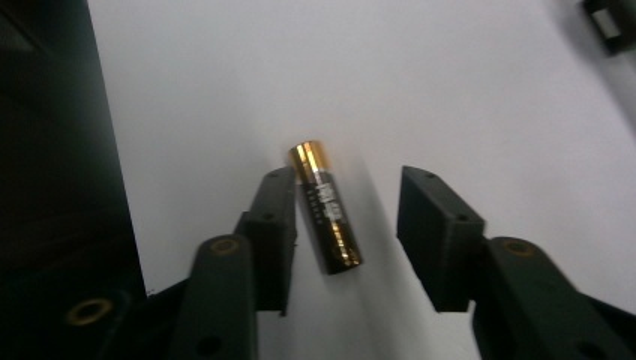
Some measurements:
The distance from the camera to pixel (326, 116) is 138 mm.
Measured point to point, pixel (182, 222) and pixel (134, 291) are 32 mm apart.
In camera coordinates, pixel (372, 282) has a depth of 124 mm.
